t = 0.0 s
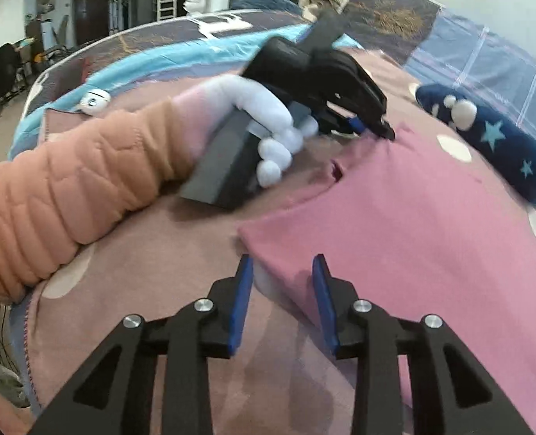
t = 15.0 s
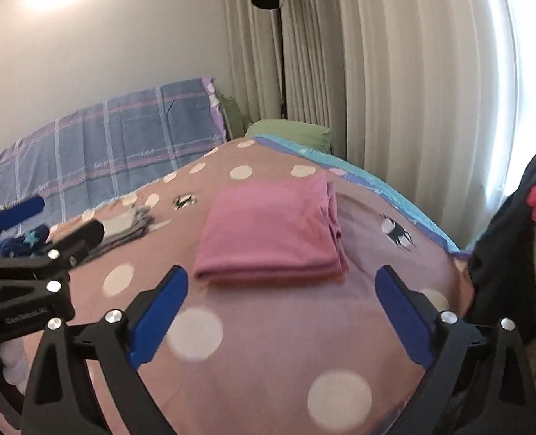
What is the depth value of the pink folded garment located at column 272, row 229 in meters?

0.371 metres

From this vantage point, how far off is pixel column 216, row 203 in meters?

0.457 metres

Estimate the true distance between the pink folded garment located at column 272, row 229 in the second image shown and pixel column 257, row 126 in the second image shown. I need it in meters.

0.817 metres

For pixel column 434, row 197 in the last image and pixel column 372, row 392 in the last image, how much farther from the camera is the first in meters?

0.569 metres

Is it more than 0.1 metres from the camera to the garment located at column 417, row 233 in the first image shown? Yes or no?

yes

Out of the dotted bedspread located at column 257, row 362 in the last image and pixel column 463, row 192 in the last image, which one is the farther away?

pixel column 463, row 192 in the last image

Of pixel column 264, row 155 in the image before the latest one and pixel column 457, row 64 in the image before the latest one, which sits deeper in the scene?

pixel column 457, row 64 in the image before the latest one

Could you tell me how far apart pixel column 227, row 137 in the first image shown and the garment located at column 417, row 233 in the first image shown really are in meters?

0.155 metres

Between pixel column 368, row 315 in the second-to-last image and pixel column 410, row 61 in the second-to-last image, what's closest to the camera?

pixel column 368, row 315 in the second-to-last image

